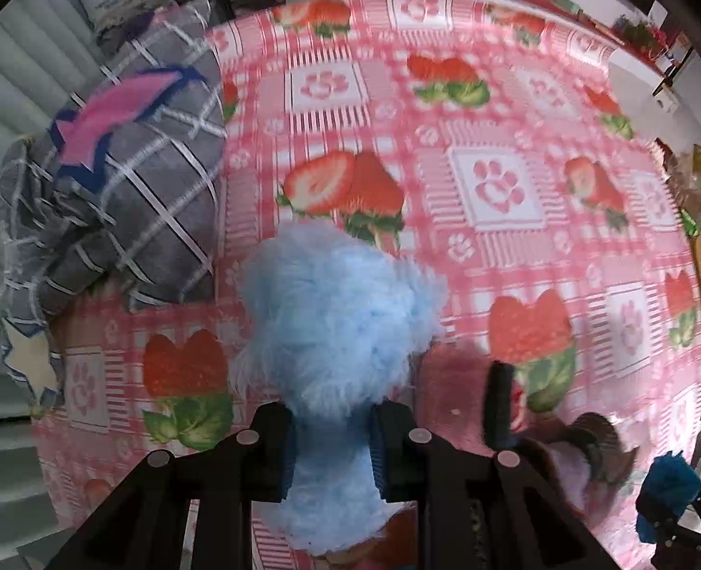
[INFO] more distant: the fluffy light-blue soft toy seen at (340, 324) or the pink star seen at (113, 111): the pink star
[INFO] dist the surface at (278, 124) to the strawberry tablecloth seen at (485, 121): 18.1 cm
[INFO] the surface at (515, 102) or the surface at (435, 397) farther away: the surface at (515, 102)
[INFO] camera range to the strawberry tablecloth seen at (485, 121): 21.6 cm
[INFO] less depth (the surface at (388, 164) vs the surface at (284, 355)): the surface at (284, 355)
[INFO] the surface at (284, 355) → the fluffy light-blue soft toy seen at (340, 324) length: 1.8 cm
